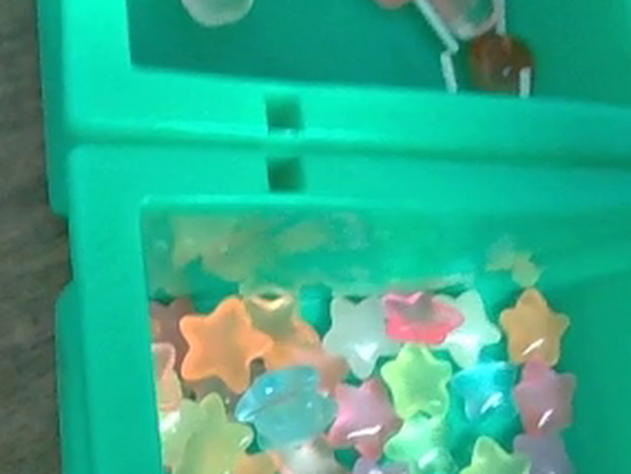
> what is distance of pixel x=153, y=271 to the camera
0.174 m
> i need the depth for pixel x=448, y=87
0.252 m
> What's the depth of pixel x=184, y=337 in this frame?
0.196 m
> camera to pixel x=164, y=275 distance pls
0.180 m
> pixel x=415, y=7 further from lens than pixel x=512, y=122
yes
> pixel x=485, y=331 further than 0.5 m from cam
no
